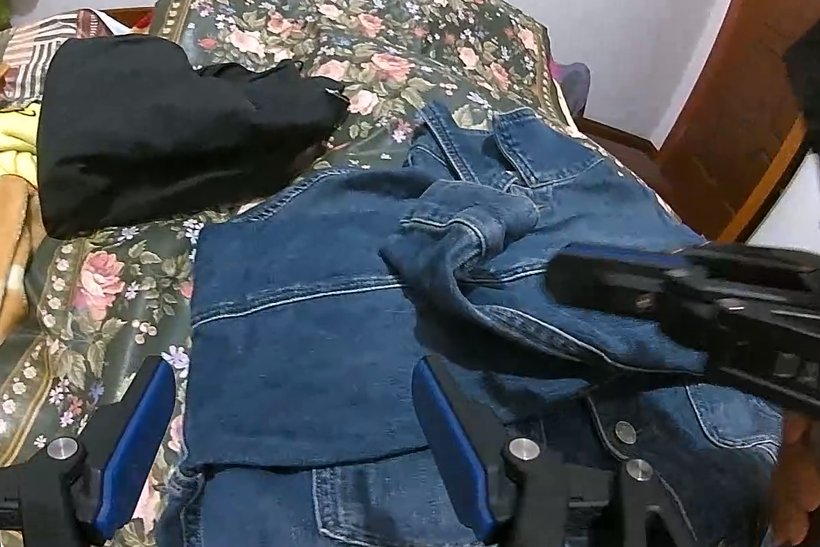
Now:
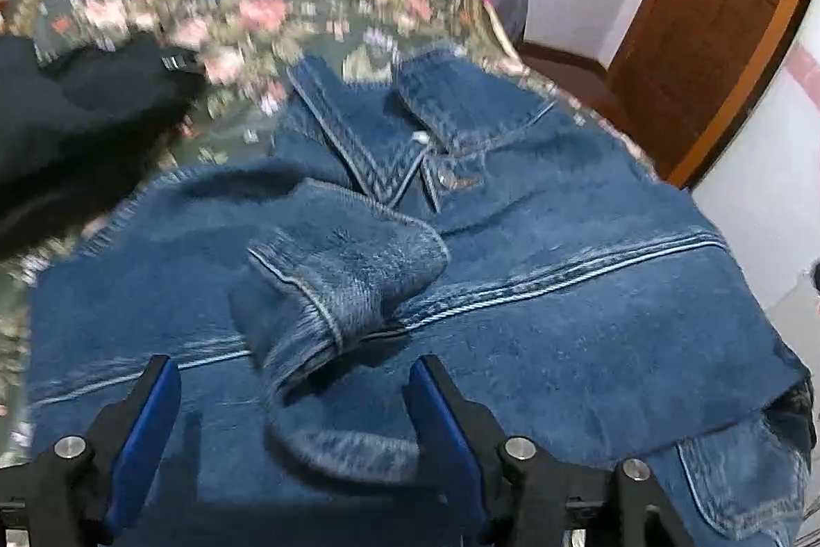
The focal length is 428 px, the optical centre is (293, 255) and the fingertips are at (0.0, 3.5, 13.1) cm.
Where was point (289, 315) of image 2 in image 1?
[451, 240]
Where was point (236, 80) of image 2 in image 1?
[372, 113]
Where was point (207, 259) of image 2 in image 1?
[362, 230]
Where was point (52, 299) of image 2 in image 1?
[217, 249]
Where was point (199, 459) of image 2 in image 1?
[367, 345]
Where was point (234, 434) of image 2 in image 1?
[394, 329]
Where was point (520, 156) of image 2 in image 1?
[576, 193]
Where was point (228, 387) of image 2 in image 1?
[387, 304]
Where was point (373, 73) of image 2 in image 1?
[474, 125]
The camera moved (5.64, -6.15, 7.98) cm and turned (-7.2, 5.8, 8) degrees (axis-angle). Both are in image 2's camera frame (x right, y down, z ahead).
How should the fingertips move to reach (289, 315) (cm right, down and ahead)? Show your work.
Same point in image 1: (451, 240)
Lens distortion: small
With the camera's turn undone = (451, 240) rotated by (7.2, -5.8, -8) degrees = (398, 168)
Parallax in y = 168 - 315 = -147 px
Pixels from centre = 168 - 255 = -87 px
Depth = (focal length · move down - pixels from centre · move ahead) / parallax = (428 · (-6.15) - (-87) · 7.98) / (-147) = (-2632.2 - (-694.26)) / (-147) = -1937.94 / (-147) = 13.2 cm
Right of the camera = (x - centre x) · depth / focal length = (289 - 293) · 13.2 / 428 = -0.1 cm
Down from the camera = (y - centre y) · depth / focal length = (315 - 255) · 13.2 / 428 = 1.9 cm
From the fingertips = (right, down, depth) - fingertips = (-0.1, 1.9, 13.2) - (0.0, 3.5, 13.1) = (-0.1, -1.6, 0.1) cm
If I closed now, would that point be between the fingertips? maybe
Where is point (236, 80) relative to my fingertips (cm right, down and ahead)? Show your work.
Same point in image 1: (372, 113)
Lens distortion: too large to triangulate
Estimated depth ≈ 29.8 cm
Right of the camera ≈ -4.3 cm
Down from the camera ≈ -13.0 cm
From the fingertips = (right, down, depth) - fingertips = (-4.3, -13.0, 29.8) - (0.0, 3.5, 13.1) = (-4.3, -16.5, 16.7) cm
If I closed now, would that point be between the fingertips? no
